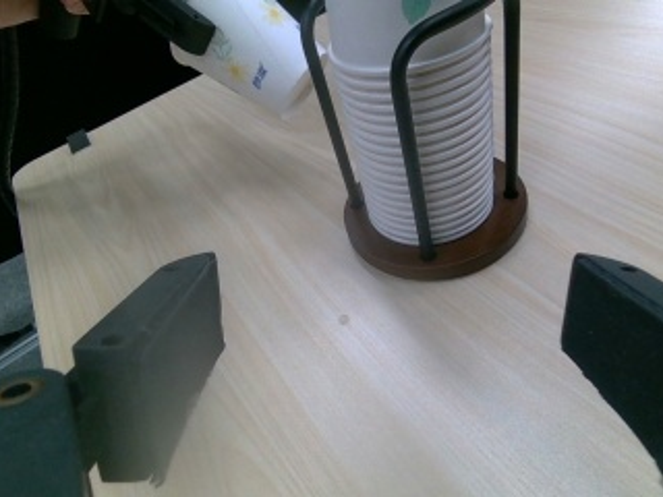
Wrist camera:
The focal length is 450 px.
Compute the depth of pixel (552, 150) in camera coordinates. 28.5 cm.
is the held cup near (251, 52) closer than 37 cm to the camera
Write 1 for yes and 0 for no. 1
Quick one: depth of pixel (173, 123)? 46.0 cm.
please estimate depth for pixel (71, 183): 42.7 cm.
